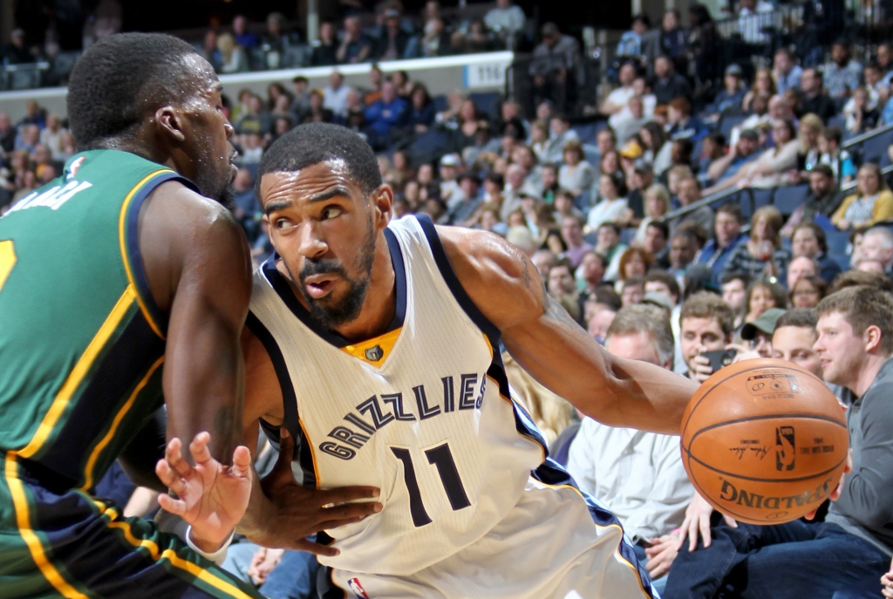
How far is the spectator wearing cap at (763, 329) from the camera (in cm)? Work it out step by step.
Edge pixels: (776, 307), (761, 357)
True size ≈ 25.9 cm
Apparent size = √((776 - 761)² + (357 - 307)²) = 52 px
Focal length ≈ 950 px
Depth = focal length · true size / apparent size = 950 · 25.9 / 52 = 473.2 cm
